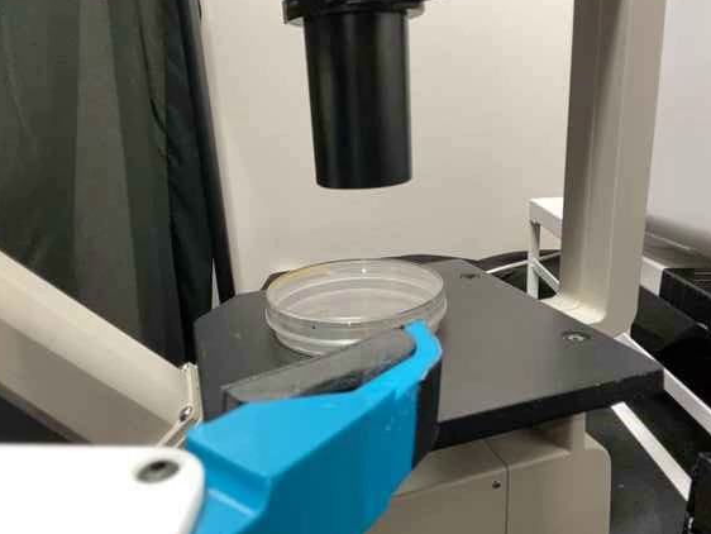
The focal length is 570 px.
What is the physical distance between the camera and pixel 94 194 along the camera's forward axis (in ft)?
2.560

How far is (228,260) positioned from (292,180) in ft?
0.580

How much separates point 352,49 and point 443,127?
747 mm

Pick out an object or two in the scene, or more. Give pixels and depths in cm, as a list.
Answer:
- dish (354, 303): 27.3 cm

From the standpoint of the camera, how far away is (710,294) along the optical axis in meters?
0.374

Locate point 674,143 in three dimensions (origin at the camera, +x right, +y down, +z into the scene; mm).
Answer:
(227, -88, 410)

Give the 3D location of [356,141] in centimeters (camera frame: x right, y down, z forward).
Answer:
(0.0, -5.2, 23.5)

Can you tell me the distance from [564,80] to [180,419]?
87.7 cm

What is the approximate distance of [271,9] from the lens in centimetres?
89.3

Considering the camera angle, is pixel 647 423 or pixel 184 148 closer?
pixel 647 423

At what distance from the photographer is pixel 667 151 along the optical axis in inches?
16.46

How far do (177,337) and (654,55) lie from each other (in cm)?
85.5

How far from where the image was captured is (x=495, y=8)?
0.900 m

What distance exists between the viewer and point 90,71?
2.530 feet

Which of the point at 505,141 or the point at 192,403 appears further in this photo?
the point at 505,141

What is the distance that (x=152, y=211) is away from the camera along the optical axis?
2.968 feet

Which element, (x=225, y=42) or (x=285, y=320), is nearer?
(x=285, y=320)

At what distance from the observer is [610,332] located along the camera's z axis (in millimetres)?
314
